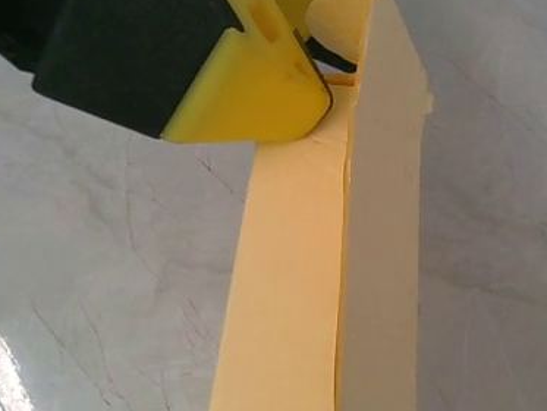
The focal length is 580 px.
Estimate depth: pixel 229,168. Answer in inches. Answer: 10.8 inches
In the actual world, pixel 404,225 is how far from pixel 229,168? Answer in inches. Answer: 5.7 inches
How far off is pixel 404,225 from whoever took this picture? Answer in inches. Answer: 5.6 inches
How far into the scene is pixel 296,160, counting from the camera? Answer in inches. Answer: 6.1 inches
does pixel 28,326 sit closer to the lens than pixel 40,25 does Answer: No
